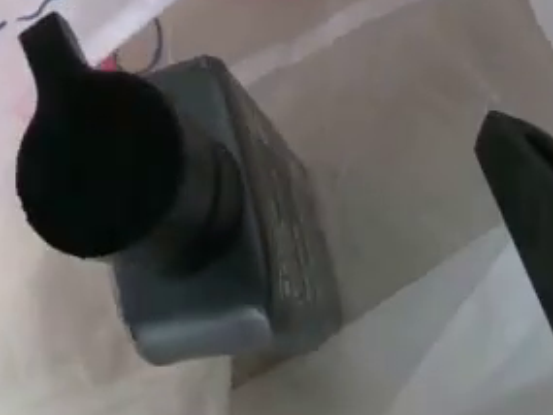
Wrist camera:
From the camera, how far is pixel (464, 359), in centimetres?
19.1 centimetres from the camera.
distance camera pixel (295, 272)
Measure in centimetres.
It's 14.7 centimetres away.
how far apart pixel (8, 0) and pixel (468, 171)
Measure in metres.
Estimated: 0.148 metres.
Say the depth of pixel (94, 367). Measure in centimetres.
22.0 centimetres, roughly.
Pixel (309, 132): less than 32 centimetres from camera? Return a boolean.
true
